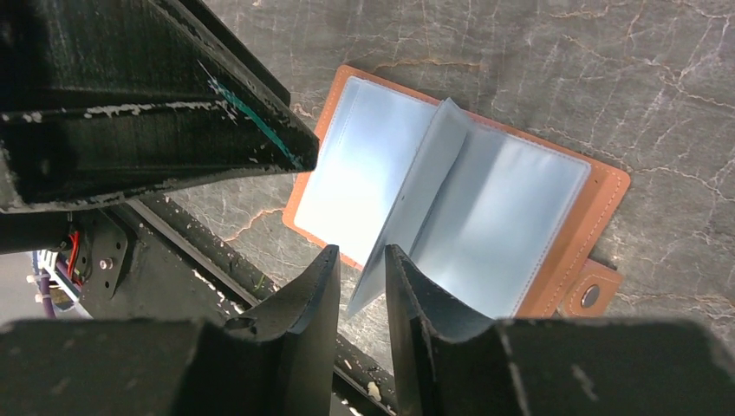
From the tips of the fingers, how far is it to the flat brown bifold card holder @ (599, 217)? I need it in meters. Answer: 0.106 m.
